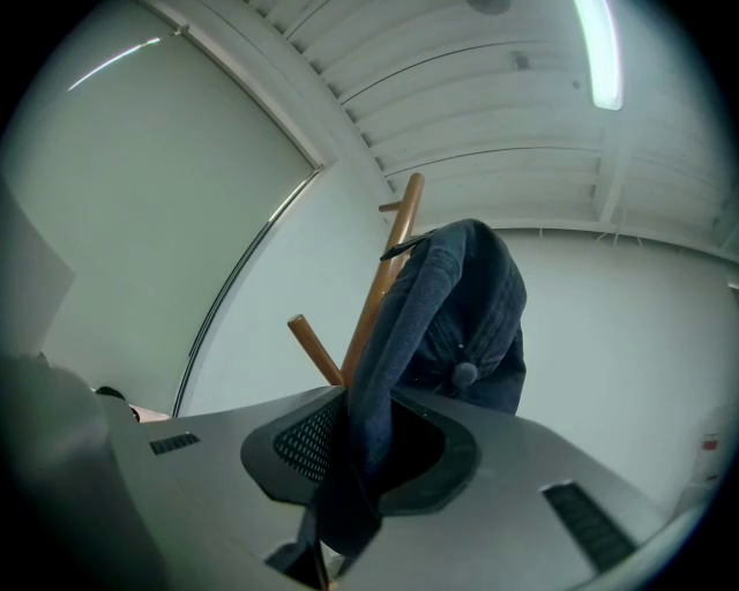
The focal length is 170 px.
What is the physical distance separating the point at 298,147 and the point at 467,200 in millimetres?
1433

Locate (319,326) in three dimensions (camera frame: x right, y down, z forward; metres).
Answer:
(-0.313, 0.186, 1.062)

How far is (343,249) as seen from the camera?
46.82 inches

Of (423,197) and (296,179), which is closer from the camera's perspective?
(296,179)

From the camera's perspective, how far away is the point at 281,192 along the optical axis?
992mm

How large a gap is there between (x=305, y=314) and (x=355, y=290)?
451 mm

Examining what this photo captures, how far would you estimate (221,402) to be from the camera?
60.4cm

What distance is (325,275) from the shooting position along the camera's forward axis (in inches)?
42.54

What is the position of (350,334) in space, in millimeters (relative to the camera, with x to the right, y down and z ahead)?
(-142, 286, 1297)

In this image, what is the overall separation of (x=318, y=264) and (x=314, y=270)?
4.3 cm

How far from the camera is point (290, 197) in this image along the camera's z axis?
1047 mm

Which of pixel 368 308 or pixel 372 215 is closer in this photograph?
pixel 368 308

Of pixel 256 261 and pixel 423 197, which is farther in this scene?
pixel 423 197

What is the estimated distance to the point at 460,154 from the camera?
3.254 feet

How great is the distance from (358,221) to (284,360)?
3.582 ft

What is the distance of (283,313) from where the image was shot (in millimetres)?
874

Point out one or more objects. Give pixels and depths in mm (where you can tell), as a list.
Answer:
- pole (381, 287): 224 mm
- cloth (462, 312)

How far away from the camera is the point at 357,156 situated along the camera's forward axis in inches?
44.63
